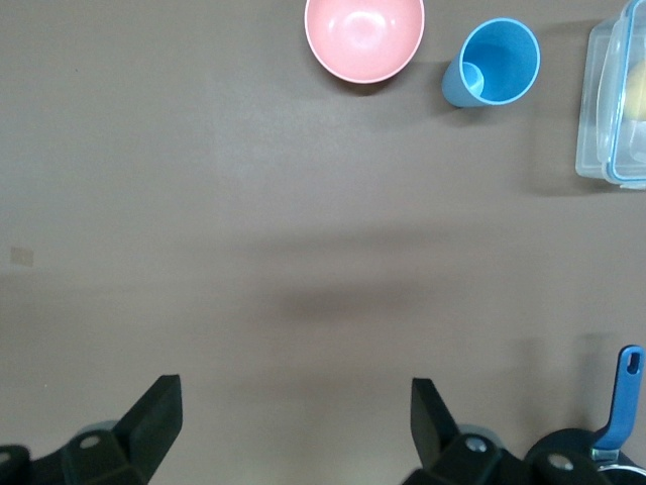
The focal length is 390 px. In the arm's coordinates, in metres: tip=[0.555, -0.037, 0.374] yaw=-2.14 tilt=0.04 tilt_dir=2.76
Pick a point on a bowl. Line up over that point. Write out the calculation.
Bowl: at (364, 40)
Spot straight below the gripper: (313, 245)
Error right in the picture ≈ 0.067 m
Error up in the picture ≈ 0.255 m
Picture right, in the arm's axes = (cos(yaw), sin(yaw)) = (cos(-2.14), sin(-2.14)) = (-0.539, -0.842)
Picture up, in the arm's axes = (-sin(yaw), cos(yaw)) = (0.842, -0.539)
Move = error right × picture right + error up × picture up = 0.067 × (-0.539, -0.842) + 0.255 × (0.842, -0.539) = (0.179, -0.194) m
New position = tip + move = (0.555, -0.037) + (0.179, -0.194) = (0.734, -0.231) m
Length of the move = √(0.179² + (-0.194)²) = 0.264 m
Already lined up (within 0.02 m)? 0.264 ≥ 0.02, so no
